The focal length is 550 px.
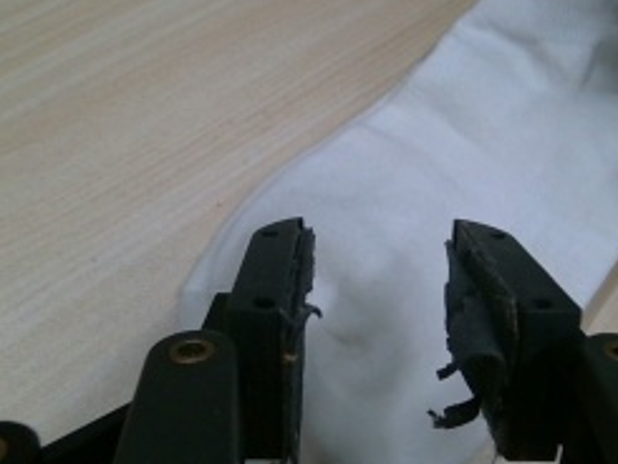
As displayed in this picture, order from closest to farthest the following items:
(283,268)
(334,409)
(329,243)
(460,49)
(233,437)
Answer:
(233,437), (283,268), (334,409), (329,243), (460,49)

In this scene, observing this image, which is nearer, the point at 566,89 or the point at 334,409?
the point at 334,409

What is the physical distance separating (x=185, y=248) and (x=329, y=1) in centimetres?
11.0

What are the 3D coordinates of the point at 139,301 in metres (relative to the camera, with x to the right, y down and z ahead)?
(-0.040, 0.017, 0.133)

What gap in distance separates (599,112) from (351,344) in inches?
5.03

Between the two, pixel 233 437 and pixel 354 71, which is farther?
pixel 354 71

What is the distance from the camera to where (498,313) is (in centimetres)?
7.6

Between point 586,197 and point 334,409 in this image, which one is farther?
point 586,197

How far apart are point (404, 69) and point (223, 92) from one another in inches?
2.45

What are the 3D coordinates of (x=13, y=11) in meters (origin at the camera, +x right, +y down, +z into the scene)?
(-0.091, -0.068, 0.174)

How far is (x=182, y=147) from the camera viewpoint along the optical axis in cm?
15.7

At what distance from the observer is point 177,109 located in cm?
16.3

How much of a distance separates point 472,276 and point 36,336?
0.320ft

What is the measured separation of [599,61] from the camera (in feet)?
0.60

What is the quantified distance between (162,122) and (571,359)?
5.06 inches

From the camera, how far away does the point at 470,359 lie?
0.07 meters

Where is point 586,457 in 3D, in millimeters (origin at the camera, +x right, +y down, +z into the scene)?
(34, 27, 64)

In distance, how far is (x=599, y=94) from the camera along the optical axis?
182mm

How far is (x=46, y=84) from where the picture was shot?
0.16m

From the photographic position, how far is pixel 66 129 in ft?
0.51

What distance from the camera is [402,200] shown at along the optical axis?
14.1 cm

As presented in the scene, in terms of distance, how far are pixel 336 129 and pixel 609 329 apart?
96mm

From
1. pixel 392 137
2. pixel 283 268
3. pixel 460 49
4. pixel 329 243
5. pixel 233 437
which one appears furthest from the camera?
pixel 460 49
